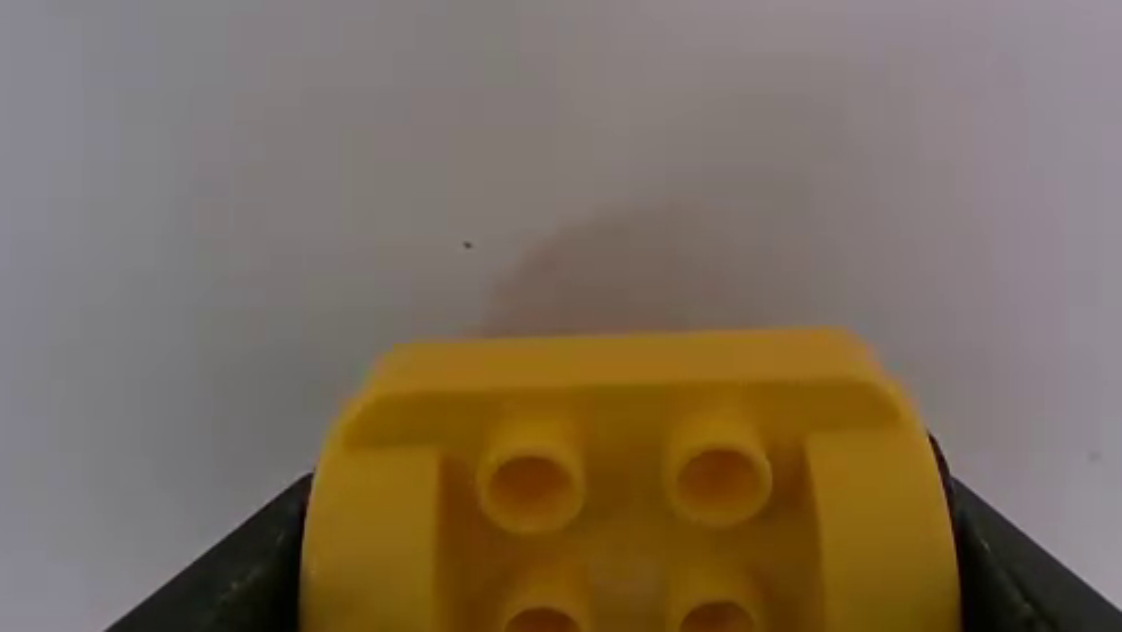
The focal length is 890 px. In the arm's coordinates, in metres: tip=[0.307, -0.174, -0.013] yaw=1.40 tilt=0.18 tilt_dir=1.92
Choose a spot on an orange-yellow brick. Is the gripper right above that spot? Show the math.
Orange-yellow brick: at (646, 537)
Going straight down, the gripper lands at: (616, 528)
Gap right in the image: about 0.000 m
Gap up in the image: about 0.010 m
Image right, in the arm's axes = (cos(yaw), sin(yaw)) = (cos(1.40), sin(1.40)) = (0.170, 0.985)
Image up, in the arm's axes = (-sin(yaw), cos(yaw)) = (-0.985, 0.170)
Move = gap right * image right + gap up * image up = 0.000 * (0.170, 0.985) + 0.010 * (-0.985, 0.170) = (-0.010, 0.002) m
Goal = tip + move = (0.307, -0.174) + (-0.010, 0.002) = (0.297, -0.172) m
Distance to move = sqrt((-0.010)^2 + 0.002^2) = 0.010 m
Lined up (within 0.02 m)? 0.010 < 0.02, so yes
